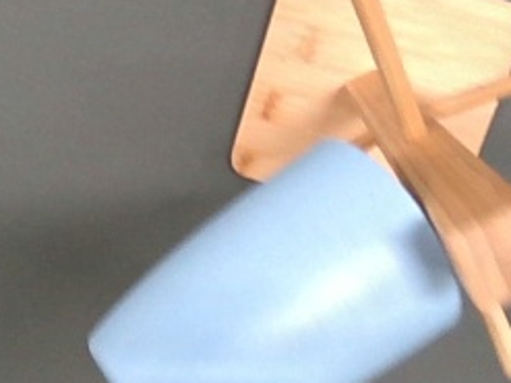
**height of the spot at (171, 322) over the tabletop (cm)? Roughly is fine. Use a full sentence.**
Relative to the tabletop, the height of the spot at (171, 322) is 33 centimetres.

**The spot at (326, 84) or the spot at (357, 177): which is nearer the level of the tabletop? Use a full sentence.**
The one that's lower is the spot at (326, 84).

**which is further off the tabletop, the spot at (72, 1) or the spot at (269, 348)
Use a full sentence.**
The one that's higher is the spot at (269, 348).

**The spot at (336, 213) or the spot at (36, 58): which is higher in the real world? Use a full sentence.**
Of the spot at (336, 213) and the spot at (36, 58), the spot at (336, 213) is higher.

